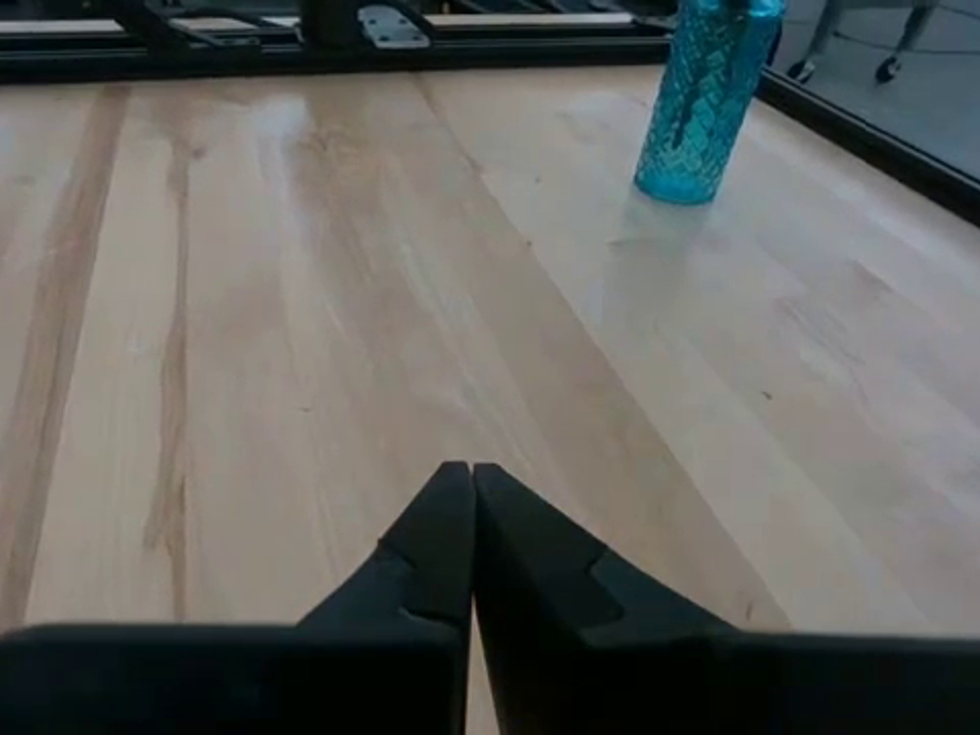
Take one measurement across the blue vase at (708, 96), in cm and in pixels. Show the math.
Physical size: about 5.1 cm
Edge pixels: (662, 84), (747, 107)
Apparent size = sqrt((747 - 662)^2 + (107 - 84)^2) = 88 px
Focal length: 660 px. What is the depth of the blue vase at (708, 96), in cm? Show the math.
Distance = focal length * physical size / apparent size = 660 * 5.1 / 88 = 38.2 cm
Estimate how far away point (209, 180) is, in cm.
41.7
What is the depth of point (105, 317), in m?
0.309
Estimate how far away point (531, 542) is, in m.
0.076
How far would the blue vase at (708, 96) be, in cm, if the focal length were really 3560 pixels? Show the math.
Distance = focal length * physical size / apparent size = 3560 * 5.1 / 88 = 206.3 cm
